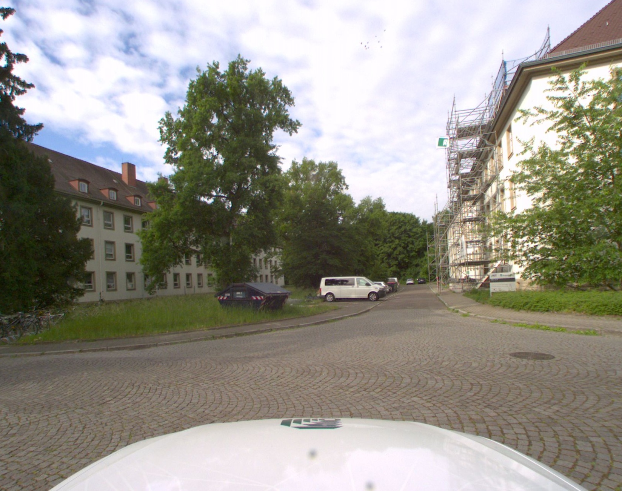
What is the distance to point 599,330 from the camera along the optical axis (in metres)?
9.38

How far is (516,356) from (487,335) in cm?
284

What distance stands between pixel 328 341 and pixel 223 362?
2.95 m

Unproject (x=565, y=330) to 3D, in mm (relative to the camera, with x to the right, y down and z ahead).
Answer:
(6995, 2325, 10004)

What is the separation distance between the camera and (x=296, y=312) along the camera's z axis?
16.8m

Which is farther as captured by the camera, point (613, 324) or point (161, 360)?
point (613, 324)

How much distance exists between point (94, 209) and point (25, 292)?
22.1 meters

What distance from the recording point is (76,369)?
7227 mm

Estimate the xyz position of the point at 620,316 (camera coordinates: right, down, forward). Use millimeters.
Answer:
(8856, 2033, 10466)

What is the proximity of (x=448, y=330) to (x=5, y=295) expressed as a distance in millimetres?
22618

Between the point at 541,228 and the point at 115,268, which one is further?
the point at 115,268

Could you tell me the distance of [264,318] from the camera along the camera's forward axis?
15332 millimetres

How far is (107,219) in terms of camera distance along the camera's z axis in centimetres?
4325

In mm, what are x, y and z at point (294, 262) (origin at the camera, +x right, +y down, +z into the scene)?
(-2323, 2428, 49818)

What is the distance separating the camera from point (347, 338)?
30.7 feet

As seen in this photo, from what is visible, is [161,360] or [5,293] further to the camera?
[5,293]

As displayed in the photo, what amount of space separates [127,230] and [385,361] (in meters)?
45.9

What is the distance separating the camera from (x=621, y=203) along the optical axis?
1310cm

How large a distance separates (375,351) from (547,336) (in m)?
4.52

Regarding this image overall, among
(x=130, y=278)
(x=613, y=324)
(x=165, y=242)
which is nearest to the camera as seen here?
(x=613, y=324)

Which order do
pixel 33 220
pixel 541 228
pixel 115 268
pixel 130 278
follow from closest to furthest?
pixel 541 228 < pixel 33 220 < pixel 115 268 < pixel 130 278

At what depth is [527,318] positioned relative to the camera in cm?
1187

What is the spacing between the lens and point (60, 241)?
24300 mm
